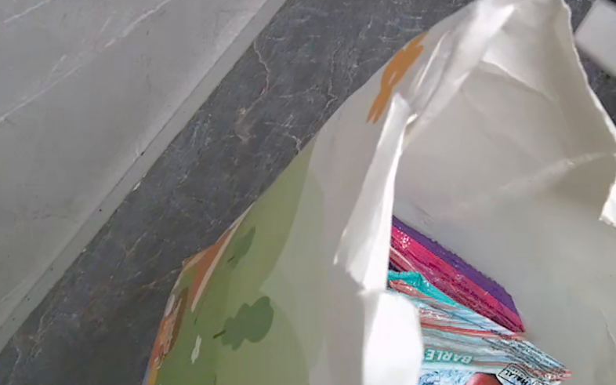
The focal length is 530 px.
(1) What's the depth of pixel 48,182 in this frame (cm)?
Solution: 45.4 cm.
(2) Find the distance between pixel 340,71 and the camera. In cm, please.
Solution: 46.3 cm.
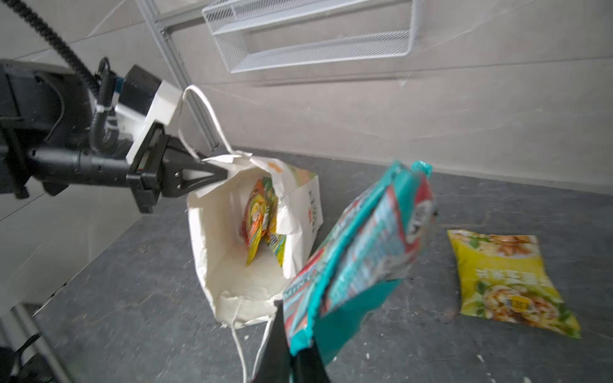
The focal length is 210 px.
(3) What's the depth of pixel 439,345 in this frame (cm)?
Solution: 32.1 cm.
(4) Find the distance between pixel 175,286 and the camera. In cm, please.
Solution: 48.5 cm.
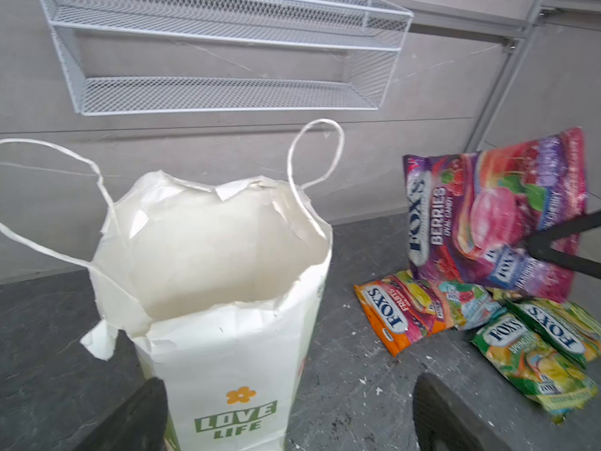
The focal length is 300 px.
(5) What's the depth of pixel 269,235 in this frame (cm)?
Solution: 38.9 cm.
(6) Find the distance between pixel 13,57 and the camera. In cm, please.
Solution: 36.5 cm.
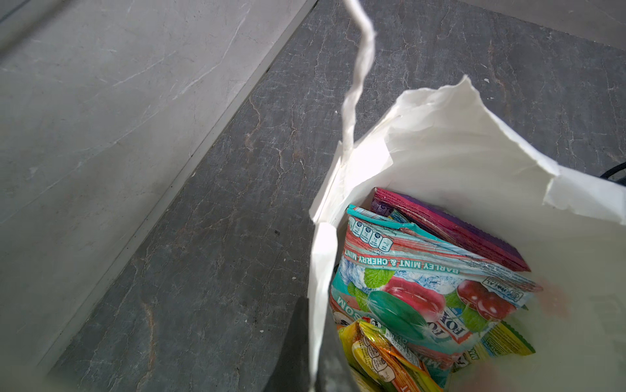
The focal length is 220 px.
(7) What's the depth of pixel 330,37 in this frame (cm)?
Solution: 45.9 cm.
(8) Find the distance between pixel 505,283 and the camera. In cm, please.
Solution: 15.8 cm.
